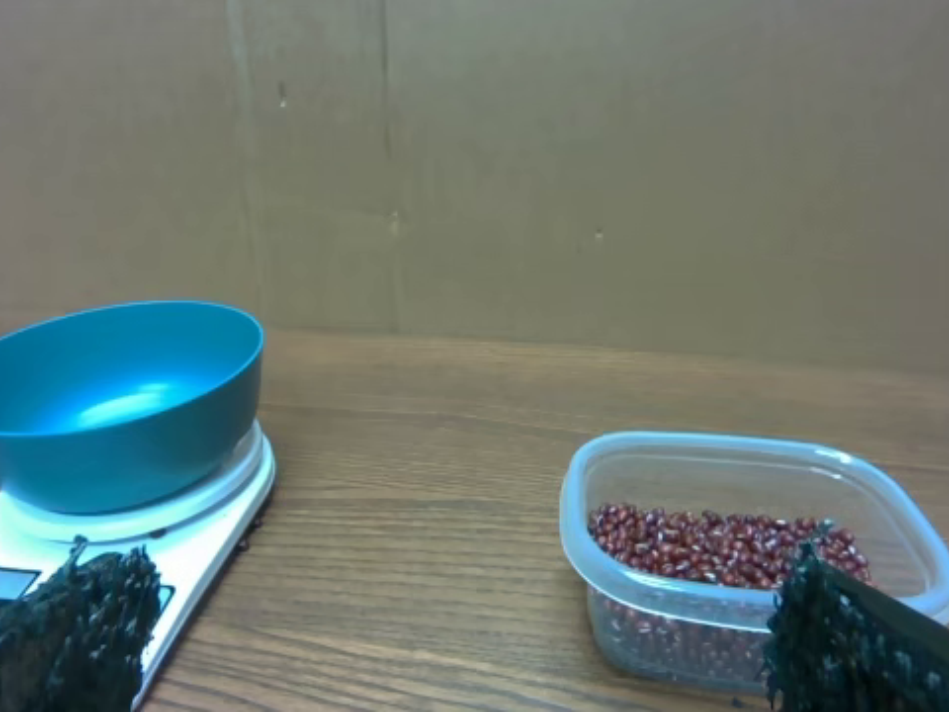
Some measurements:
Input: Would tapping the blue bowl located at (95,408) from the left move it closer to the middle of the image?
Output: yes
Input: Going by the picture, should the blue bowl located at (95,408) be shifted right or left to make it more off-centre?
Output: left
